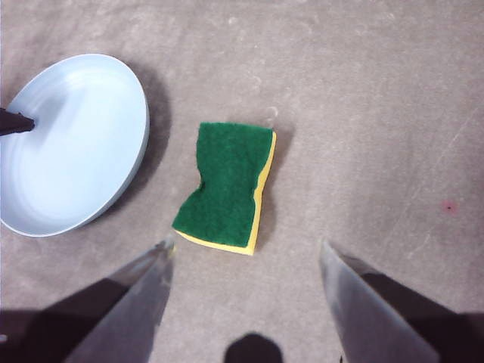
Prompt: In the direction the fingers point, how far is the cloth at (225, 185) ahead of the jaws, in cm?
Response: 14.1cm

Prompt: What forward distance along the gripper's axis separates the fingertips from the plate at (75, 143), in cm?
Response: 24.8cm

Prompt: Is the cloth on the gripper's line, within 2cm?
Response: no

Prompt: Would lining up on the plate mean heading right?
Response: no

